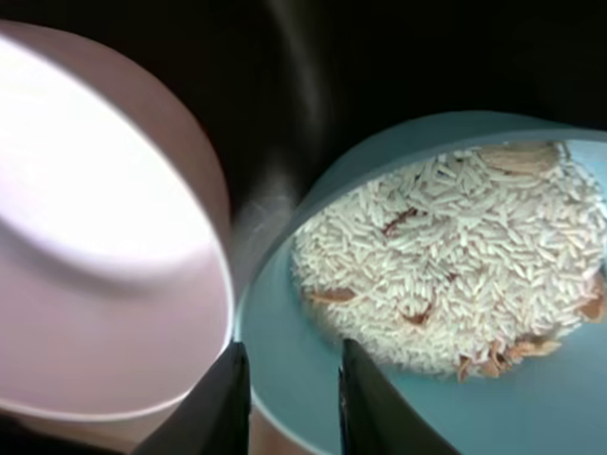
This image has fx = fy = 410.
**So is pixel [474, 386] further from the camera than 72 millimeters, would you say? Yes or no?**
yes

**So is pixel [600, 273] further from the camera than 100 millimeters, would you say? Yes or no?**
yes

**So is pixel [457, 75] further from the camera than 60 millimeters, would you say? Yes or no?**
yes

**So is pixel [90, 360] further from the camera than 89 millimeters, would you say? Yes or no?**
yes

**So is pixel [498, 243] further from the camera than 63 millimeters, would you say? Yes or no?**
yes

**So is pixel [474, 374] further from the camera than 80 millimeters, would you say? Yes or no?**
yes

